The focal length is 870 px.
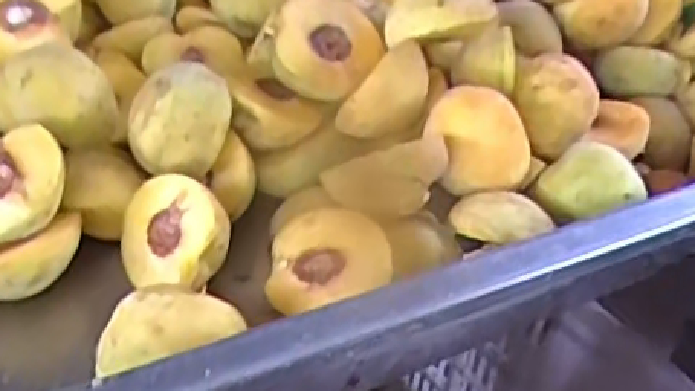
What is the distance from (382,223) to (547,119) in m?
0.134

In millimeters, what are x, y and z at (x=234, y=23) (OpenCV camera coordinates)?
(-75, -115, 579)

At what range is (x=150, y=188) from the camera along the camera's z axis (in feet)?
1.457

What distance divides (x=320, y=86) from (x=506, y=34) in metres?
0.115

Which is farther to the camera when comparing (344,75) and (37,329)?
(344,75)

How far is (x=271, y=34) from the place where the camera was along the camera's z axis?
51.0 cm

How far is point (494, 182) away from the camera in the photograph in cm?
47.3

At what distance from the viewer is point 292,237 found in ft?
1.449

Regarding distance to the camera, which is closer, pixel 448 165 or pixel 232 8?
pixel 448 165

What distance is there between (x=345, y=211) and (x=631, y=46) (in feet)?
0.943

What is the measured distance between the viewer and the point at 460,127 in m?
0.465

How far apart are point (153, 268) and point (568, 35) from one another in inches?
13.01

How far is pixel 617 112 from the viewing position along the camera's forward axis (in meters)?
0.559

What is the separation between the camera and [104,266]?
459 mm

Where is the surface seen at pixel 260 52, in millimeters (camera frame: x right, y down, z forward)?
(-51, -83, 506)

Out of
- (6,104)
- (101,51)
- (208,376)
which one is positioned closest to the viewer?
(208,376)

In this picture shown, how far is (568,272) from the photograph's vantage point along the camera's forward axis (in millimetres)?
435

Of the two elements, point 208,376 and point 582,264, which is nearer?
point 208,376

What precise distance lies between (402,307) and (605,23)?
0.991ft

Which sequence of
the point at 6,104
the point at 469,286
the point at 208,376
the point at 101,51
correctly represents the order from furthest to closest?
the point at 101,51, the point at 6,104, the point at 469,286, the point at 208,376

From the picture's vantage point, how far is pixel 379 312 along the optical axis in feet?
1.244

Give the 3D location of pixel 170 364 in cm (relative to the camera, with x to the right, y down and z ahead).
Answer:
(-7.1, 6.7, 34.5)

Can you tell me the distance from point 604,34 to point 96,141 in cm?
34.5
